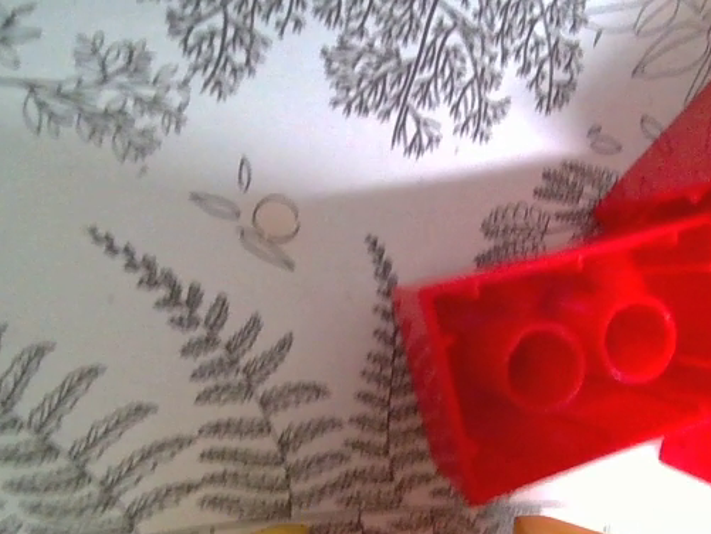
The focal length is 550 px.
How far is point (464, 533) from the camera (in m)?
0.103
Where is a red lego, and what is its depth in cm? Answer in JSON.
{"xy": [557, 361], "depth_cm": 8.1}
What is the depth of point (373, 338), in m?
0.096
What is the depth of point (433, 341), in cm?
7.5
